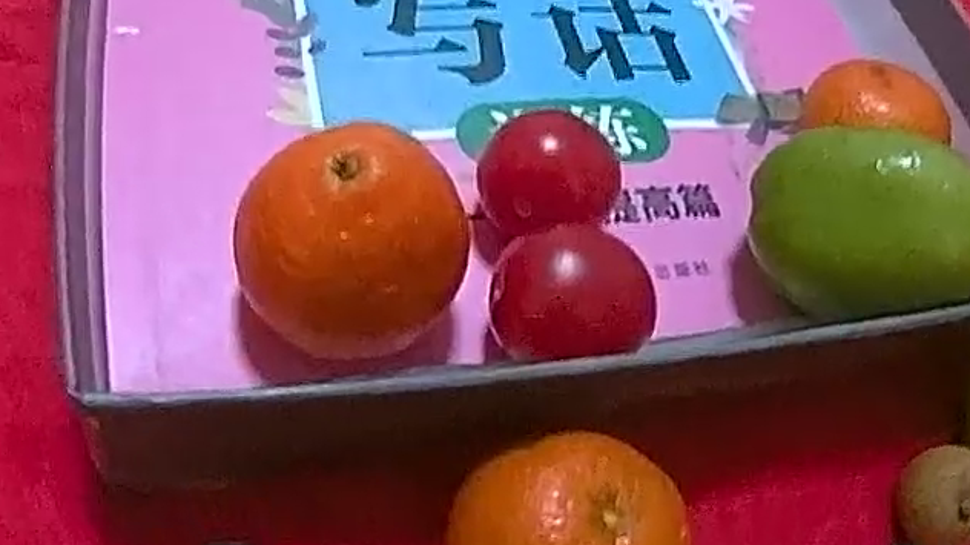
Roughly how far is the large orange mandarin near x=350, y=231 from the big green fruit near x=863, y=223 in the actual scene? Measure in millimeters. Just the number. 97
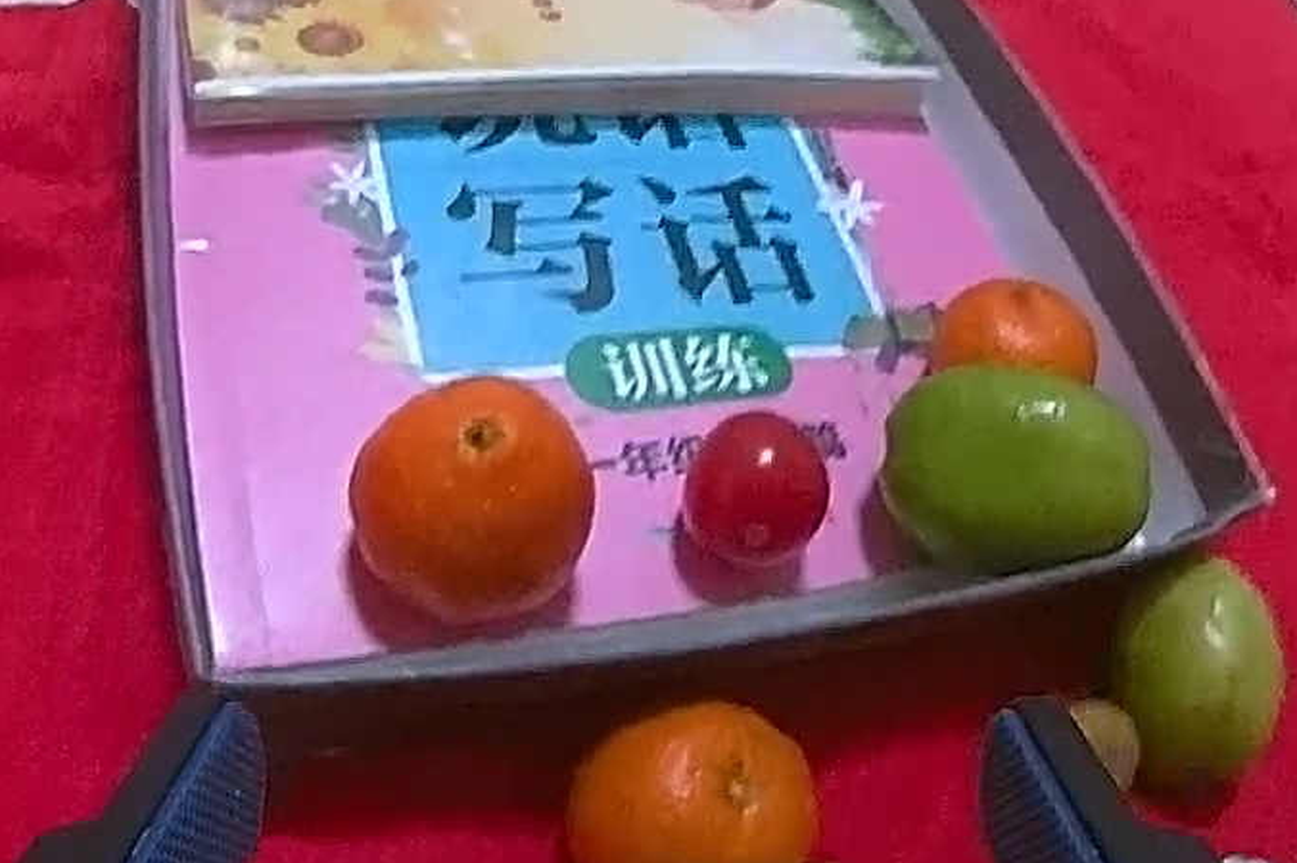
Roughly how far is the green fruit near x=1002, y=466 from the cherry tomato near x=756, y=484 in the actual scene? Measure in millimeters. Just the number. 46
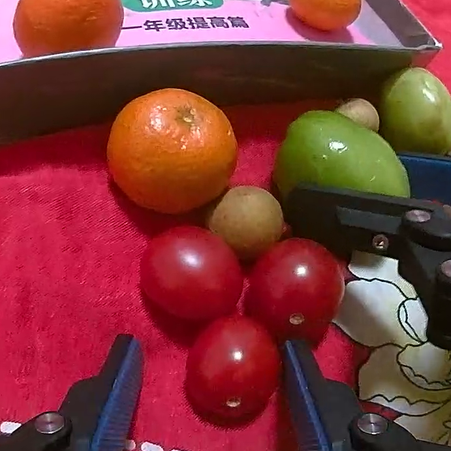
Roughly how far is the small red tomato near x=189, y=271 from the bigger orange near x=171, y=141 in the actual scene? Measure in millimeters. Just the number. 37
